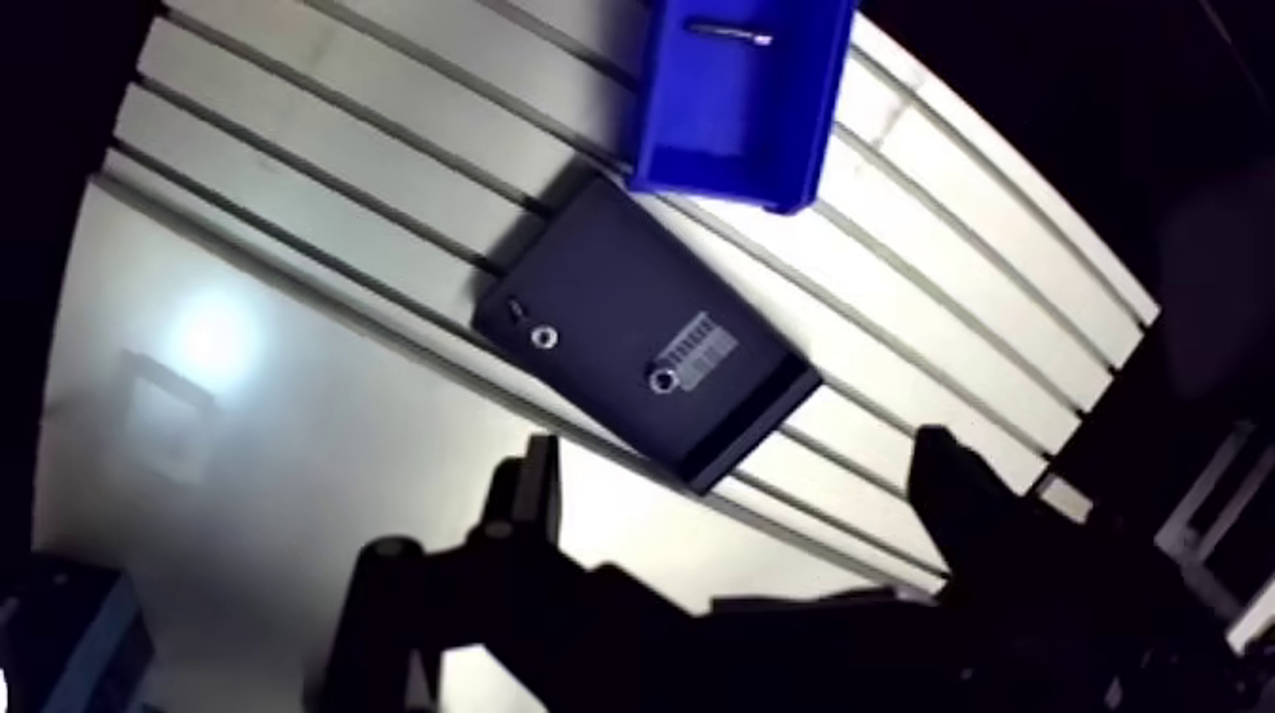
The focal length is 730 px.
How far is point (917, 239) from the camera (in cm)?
47.7
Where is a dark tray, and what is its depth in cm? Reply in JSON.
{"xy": [608, 285], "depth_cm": 47.5}
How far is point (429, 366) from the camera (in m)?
0.488
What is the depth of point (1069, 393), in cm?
54.2
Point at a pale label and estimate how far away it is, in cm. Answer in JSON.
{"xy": [697, 347], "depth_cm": 49.5}
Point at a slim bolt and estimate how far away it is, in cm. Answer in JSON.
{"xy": [731, 33], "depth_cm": 40.4}
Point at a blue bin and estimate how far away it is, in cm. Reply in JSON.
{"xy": [731, 126], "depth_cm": 43.8}
